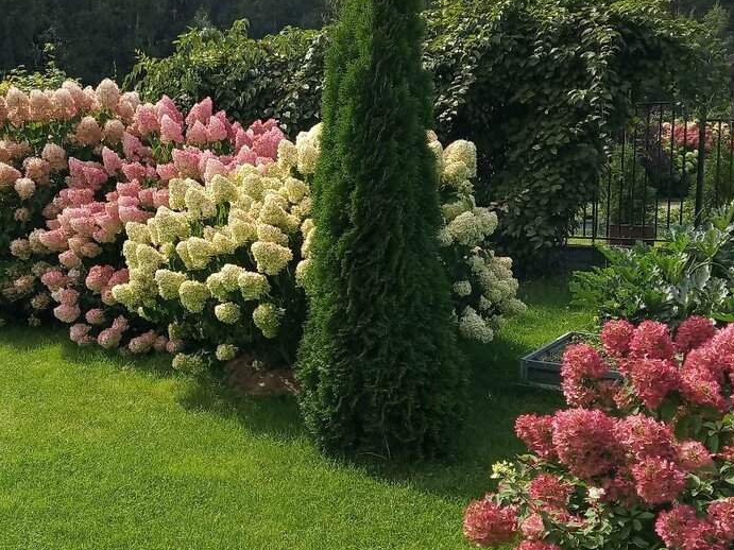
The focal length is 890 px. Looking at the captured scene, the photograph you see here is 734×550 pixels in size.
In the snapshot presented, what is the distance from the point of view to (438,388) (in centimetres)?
429

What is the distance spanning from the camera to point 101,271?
5926mm

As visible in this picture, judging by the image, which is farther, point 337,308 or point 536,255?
point 536,255

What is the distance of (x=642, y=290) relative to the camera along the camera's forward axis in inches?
231

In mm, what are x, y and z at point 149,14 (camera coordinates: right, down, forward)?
(-12737, -15245, 51412)

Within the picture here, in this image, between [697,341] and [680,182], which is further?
[680,182]

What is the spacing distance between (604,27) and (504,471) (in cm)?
549

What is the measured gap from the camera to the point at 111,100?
7.10m

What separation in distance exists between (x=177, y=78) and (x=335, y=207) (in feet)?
19.7

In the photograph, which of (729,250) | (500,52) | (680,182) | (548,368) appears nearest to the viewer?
(548,368)

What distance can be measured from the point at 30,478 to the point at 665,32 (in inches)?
250

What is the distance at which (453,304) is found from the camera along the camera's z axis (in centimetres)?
501

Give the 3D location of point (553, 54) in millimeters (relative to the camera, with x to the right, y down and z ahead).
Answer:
(1612, -1915, 7921)

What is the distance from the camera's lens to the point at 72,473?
4.15 metres

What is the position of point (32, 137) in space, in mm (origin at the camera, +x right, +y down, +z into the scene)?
(-2727, -1122, 7094)

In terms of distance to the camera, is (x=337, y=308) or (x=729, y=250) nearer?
(x=337, y=308)

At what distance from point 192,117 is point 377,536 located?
13.5 feet

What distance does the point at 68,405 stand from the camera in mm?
5094

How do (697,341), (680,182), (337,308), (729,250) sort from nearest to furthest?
1. (697,341)
2. (337,308)
3. (729,250)
4. (680,182)

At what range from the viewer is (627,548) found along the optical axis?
2.91 meters

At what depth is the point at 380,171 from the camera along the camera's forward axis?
4.15 m

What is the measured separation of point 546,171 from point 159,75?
4.42 meters

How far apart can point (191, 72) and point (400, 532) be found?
683 cm
